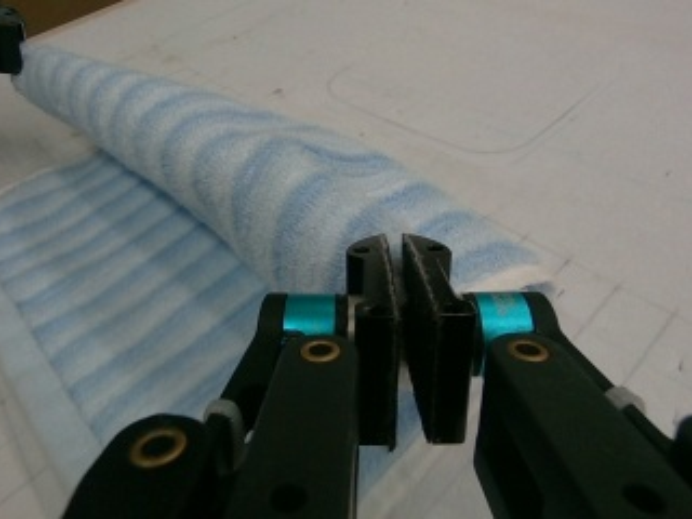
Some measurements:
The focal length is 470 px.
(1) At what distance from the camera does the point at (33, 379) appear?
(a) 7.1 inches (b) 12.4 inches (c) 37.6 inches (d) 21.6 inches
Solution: (a)
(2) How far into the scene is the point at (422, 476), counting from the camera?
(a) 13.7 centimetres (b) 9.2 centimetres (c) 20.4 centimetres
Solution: (a)
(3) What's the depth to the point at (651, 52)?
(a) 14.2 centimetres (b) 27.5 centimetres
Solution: (b)
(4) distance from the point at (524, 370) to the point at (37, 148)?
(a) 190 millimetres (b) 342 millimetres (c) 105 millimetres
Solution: (b)
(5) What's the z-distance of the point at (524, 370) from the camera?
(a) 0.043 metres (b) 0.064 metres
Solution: (b)
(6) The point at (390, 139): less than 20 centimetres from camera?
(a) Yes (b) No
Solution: (b)
